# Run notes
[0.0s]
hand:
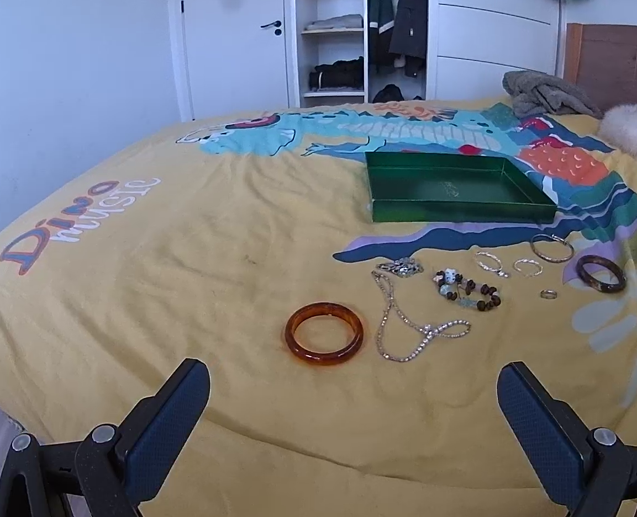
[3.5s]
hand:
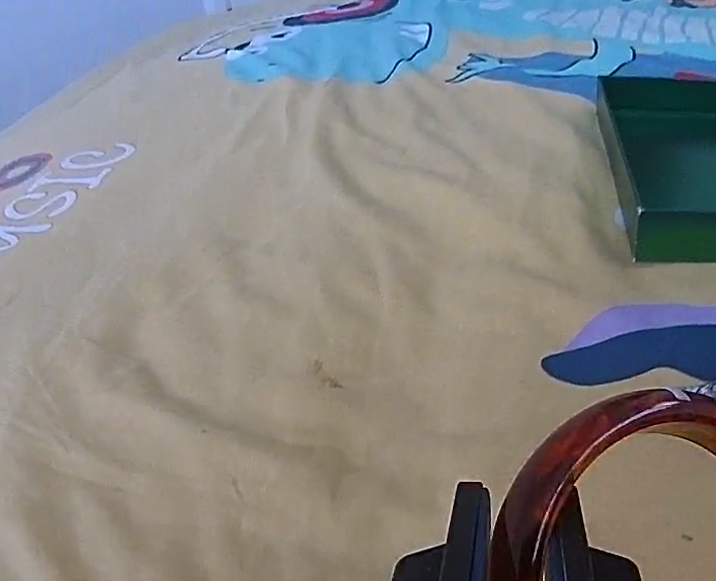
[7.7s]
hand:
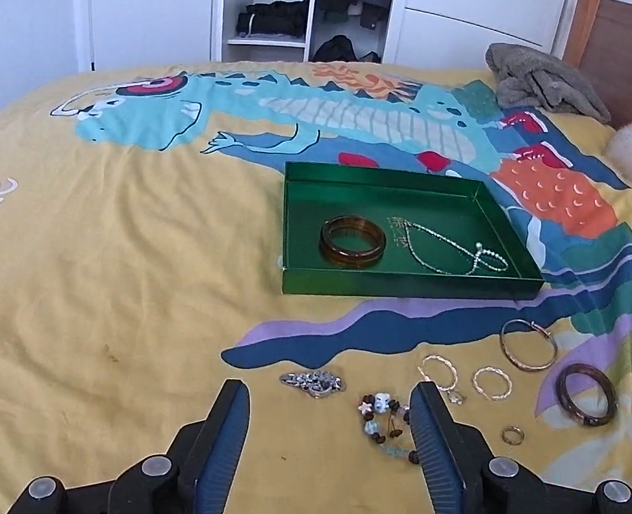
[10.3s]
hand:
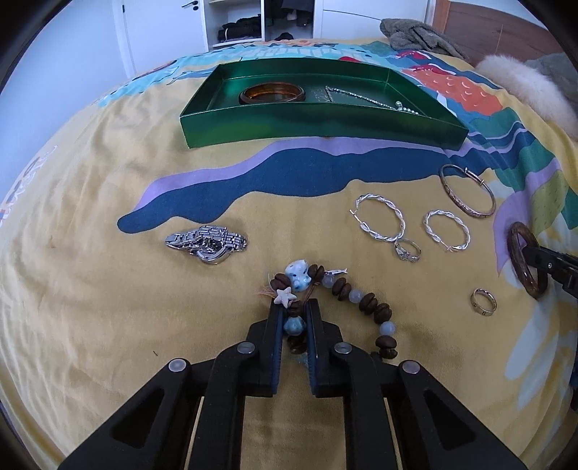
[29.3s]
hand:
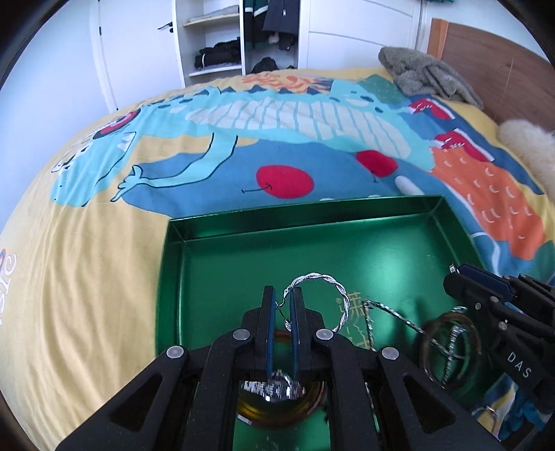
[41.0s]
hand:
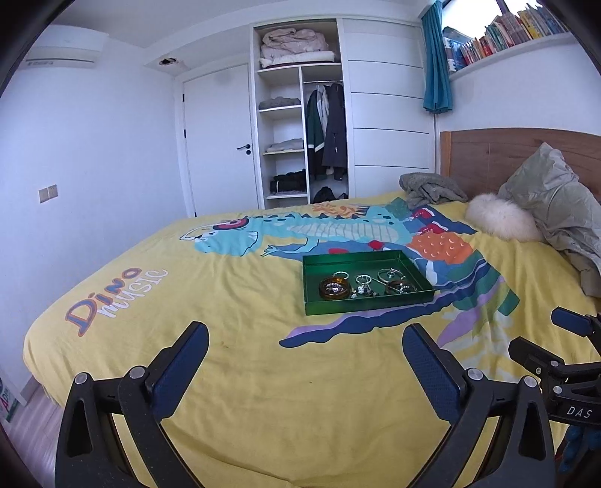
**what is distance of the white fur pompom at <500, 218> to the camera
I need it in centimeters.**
Approx. 50.4 centimetres.

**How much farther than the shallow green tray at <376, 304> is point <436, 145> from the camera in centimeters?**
Approx. 101.5 centimetres.

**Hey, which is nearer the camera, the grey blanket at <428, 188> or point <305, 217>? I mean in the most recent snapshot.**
The grey blanket at <428, 188>.

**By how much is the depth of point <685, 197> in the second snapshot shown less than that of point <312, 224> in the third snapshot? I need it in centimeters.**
13.0 centimetres.

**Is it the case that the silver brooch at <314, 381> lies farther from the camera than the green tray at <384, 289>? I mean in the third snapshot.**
Nope.

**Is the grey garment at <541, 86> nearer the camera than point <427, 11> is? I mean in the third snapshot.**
Yep.

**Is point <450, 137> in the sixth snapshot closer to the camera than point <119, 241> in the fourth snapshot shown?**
Nope.

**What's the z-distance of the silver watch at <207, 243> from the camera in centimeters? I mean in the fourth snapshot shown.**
Approx. 12.5 centimetres.

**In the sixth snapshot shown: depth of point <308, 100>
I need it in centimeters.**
Approx. 162.2 centimetres.

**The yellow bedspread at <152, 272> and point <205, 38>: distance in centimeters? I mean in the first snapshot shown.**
Approx. 248.3 centimetres.

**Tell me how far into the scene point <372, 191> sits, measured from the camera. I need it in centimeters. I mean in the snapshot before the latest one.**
Approx. 23.5 centimetres.

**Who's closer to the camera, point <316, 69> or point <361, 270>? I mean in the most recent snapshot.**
Point <361, 270>.

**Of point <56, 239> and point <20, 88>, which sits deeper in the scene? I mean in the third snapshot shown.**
Point <20, 88>.

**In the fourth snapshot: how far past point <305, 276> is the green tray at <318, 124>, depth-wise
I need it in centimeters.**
Approx. 5.7 centimetres.

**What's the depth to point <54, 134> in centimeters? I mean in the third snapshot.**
Approx. 67.6 centimetres.

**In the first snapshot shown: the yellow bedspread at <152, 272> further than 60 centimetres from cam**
Nope.

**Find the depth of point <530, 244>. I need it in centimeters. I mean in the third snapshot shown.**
Approx. 49.5 centimetres.

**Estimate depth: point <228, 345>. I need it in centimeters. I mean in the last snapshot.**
Approx. 40.7 centimetres.

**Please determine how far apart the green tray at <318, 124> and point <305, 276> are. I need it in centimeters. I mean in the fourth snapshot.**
Approx. 13.5 centimetres.

